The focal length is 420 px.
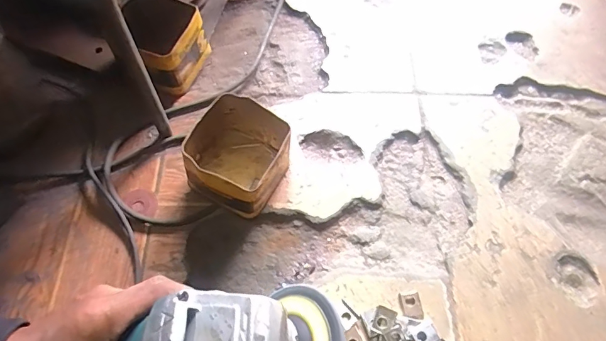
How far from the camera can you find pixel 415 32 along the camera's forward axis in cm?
79.3

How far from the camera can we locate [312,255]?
0.59 metres

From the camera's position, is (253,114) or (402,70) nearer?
(253,114)

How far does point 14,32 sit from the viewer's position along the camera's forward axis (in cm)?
67.0

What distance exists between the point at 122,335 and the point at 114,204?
349 millimetres

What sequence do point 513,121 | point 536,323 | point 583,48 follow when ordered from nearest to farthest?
point 536,323 → point 513,121 → point 583,48

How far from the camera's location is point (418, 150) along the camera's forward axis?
670 mm

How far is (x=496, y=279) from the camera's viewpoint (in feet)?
1.85

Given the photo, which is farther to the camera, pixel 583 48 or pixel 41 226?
pixel 583 48

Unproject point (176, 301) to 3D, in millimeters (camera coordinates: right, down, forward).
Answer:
(-80, 83, 269)

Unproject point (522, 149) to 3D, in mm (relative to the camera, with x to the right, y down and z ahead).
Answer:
(347, -33, 673)

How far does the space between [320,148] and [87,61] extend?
1.444ft

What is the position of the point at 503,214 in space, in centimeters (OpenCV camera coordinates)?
(28.8, 6.3, 61.1)

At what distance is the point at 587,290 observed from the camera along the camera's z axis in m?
0.56

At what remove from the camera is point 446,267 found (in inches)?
22.63

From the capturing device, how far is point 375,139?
66.3 centimetres

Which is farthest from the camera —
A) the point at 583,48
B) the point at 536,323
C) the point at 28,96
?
the point at 583,48

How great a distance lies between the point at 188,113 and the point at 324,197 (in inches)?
10.21

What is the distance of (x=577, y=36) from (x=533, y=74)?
0.15 metres

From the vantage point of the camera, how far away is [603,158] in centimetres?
67.6

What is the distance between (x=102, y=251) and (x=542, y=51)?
810 millimetres

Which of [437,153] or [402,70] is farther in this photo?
[402,70]

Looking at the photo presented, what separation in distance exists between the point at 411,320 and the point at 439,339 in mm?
39
